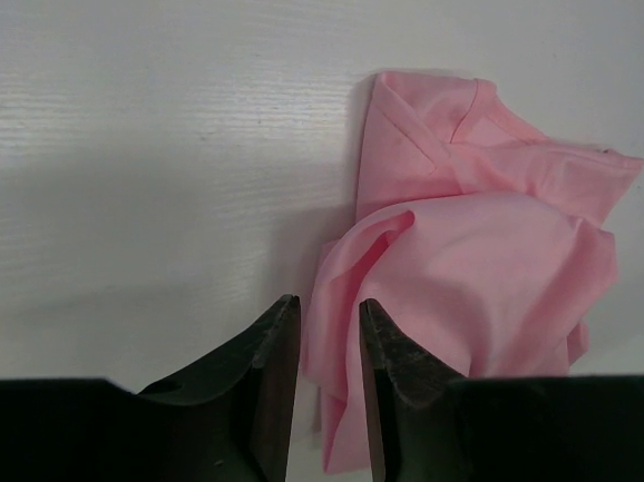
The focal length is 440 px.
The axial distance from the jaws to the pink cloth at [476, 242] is 9 cm.
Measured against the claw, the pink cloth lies right.
